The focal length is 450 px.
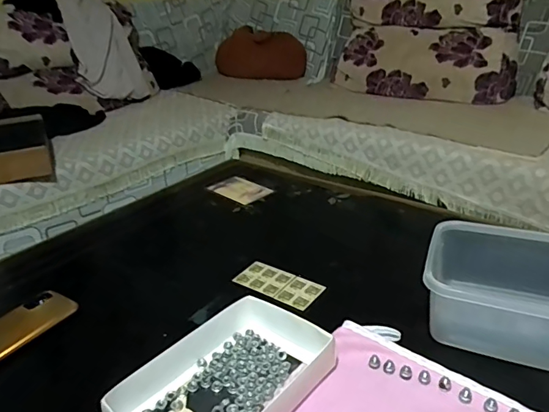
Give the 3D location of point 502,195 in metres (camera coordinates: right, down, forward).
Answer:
(0.603, -0.027, 1.186)

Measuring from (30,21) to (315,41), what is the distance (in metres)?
1.239

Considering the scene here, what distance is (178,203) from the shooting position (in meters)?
0.879

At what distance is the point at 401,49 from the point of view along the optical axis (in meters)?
1.716

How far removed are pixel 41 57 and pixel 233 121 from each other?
2.110ft

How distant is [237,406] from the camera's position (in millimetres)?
451

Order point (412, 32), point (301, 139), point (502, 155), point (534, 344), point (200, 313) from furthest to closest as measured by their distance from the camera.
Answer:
point (412, 32) > point (301, 139) > point (502, 155) > point (200, 313) > point (534, 344)

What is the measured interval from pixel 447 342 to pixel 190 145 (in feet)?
3.865

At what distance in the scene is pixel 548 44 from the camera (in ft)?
5.498

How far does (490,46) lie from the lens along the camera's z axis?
160.7 cm

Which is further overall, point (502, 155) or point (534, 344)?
point (502, 155)

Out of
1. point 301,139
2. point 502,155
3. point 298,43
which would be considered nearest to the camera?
point 502,155

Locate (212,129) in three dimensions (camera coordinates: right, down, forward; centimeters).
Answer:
(-22.4, -27.7, 161.7)

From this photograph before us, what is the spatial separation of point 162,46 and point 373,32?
88.6 cm

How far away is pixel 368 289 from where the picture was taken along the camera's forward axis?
0.625 metres

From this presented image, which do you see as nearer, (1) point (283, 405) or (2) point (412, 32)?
(1) point (283, 405)

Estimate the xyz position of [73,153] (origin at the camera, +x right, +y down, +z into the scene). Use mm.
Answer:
(-539, -140, 1203)

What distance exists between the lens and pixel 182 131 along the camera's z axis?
4.947ft

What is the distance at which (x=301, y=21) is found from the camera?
211.8 centimetres

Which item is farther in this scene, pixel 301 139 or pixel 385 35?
pixel 385 35

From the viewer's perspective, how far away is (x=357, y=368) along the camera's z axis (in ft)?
1.601

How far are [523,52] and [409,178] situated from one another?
83.8 centimetres

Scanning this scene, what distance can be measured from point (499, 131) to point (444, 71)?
1.065 feet
